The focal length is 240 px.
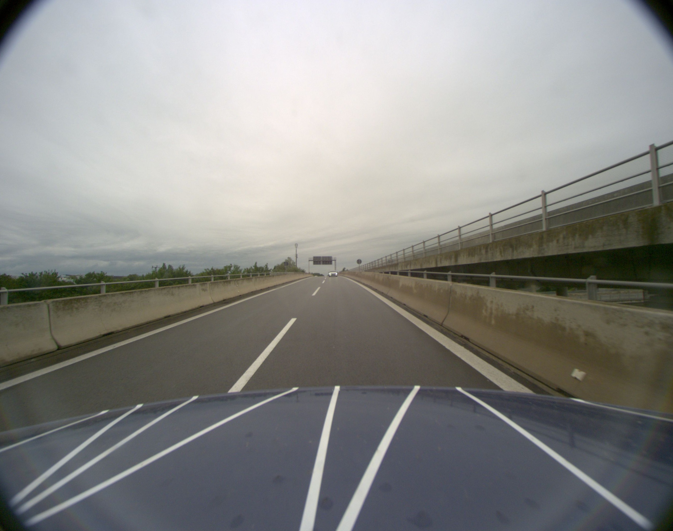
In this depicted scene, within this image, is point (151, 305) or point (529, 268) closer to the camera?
point (151, 305)

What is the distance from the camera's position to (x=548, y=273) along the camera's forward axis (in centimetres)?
1022

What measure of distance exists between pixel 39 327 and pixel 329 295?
10.8 meters

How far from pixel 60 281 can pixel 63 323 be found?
2212 inches

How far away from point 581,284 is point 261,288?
17.1 m

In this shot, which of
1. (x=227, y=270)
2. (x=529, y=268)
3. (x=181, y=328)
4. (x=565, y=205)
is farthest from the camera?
(x=227, y=270)

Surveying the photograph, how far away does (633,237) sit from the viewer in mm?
4462

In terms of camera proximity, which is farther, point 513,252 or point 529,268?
point 529,268

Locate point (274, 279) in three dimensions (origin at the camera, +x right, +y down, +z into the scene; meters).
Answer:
(-5.94, 1.09, 22.05)

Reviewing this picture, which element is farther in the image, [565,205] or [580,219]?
[580,219]

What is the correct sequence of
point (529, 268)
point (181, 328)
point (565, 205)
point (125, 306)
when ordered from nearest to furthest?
point (565, 205)
point (125, 306)
point (181, 328)
point (529, 268)

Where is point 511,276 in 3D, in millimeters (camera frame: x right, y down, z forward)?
(9114, 443, 12381)

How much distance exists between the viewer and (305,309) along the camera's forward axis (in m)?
9.55

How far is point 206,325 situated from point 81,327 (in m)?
2.72

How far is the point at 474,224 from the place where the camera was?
998 centimetres

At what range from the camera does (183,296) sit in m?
8.95

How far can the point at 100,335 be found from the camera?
567cm

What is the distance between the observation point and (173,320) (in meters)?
8.16

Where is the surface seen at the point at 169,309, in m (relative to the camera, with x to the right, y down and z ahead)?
(-5.80, 1.42, 8.12)

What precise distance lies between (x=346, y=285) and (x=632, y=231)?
1738 centimetres

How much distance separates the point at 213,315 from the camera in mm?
8971

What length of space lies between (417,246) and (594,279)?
31.1 feet

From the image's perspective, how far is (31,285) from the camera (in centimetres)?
3821
